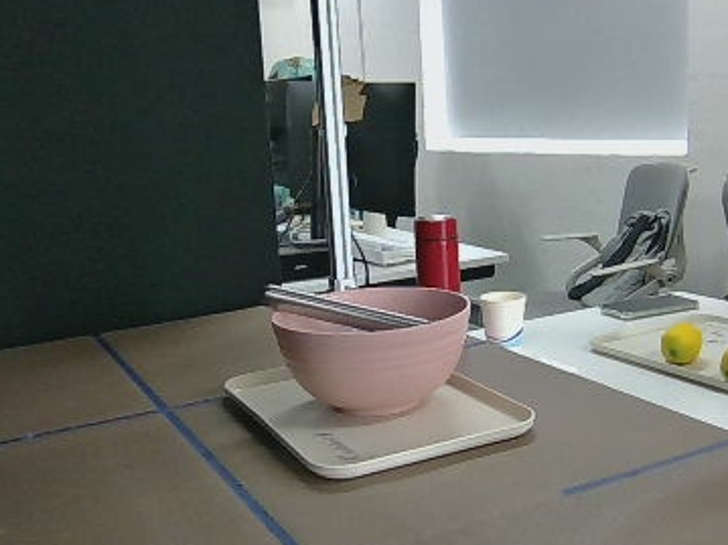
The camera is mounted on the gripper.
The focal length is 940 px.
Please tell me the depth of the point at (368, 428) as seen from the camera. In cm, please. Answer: 86.8 cm.
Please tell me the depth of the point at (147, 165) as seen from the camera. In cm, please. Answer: 136.3 cm.
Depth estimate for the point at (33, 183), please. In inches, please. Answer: 50.9 in.
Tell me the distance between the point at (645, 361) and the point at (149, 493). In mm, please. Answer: 817 mm.
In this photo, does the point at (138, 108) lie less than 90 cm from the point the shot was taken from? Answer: No.
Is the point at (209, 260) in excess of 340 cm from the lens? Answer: No.
